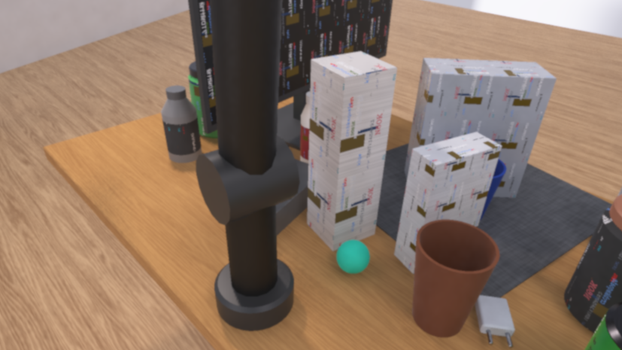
1. Depth estimate for the box at column 483, row 108, please. Use inches. No need to be exact. Number only.
23
2. Out of the spot at column 259, row 236 and the spot at column 450, row 92, which one is the farther away?
spot at column 450, row 92
3. Depth to the ball at column 353, row 257, please. Use inches. No need to be exact. Number only.
19
4. Estimate how far from the lens the plug at column 495, row 318 is. Use inches. No need to be exact. Number only.
17
